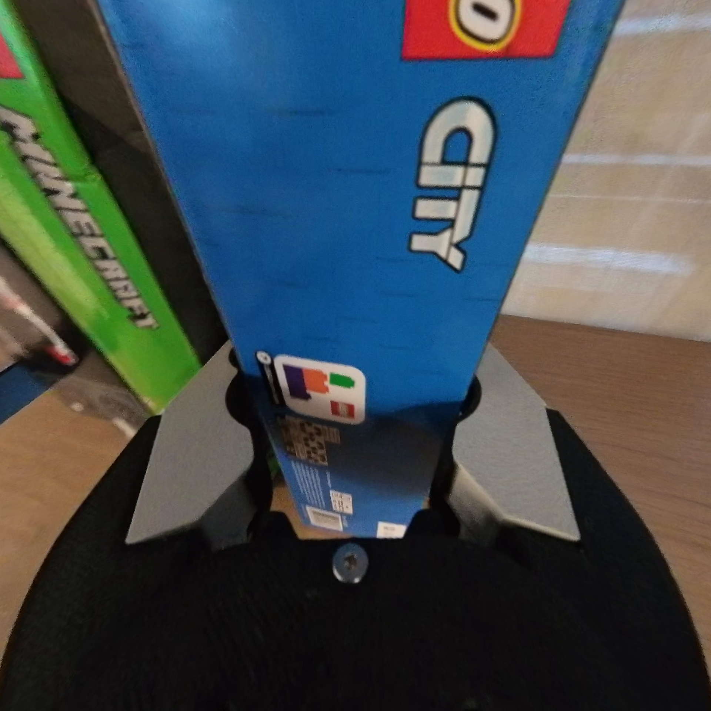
Input: Depth reading at the green box seen at 76,230? A rough figure will do. Say it as you would aloud.
Output: Nine centimetres
Input: Depth to the wooden shelf seen at 596,385, please. A rough figure will do. Say it as you would aloud.
Output: Thirty centimetres
Input: In terms of depth, which comes first from the camera: the blue toy box seen at 326,192 or the spot at 632,96?
Output: The blue toy box seen at 326,192
Input: Please report the distance between the lens and the spot at 699,236. A rough figure will do. Say it as you would aloud.
Output: Thirty centimetres
Input: Estimate the camera's range to the spot at 490,442. A rough figure will do. Say it as you would aloud.
Output: Eight centimetres
